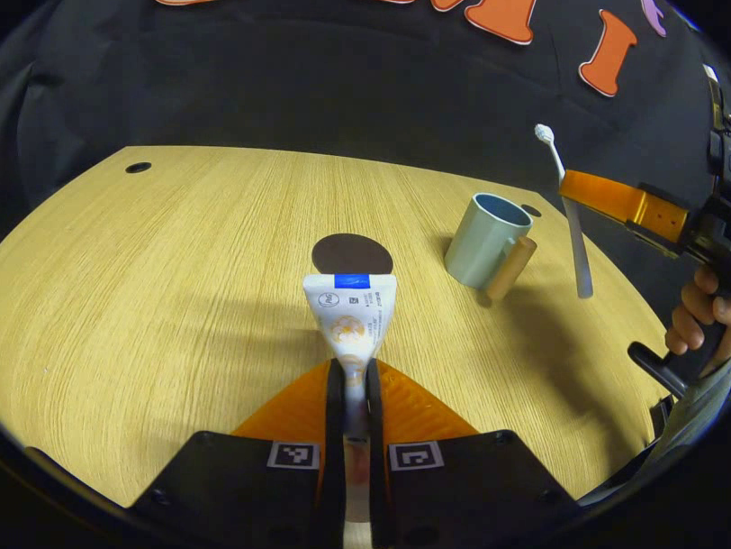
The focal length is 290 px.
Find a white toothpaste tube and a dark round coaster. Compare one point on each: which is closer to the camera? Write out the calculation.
White toothpaste tube: pixel (349, 316), depth ≈ 13.3 cm
Dark round coaster: pixel (352, 254), depth ≈ 35.6 cm
Compare the depths: 13.3 < 35.6
Answer: white toothpaste tube
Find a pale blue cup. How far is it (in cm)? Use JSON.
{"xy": [487, 239], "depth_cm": 29.7}
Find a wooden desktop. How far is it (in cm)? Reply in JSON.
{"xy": [155, 289], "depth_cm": 24.9}
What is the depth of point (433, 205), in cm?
51.7
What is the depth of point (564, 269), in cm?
41.2
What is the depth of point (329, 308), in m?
0.134
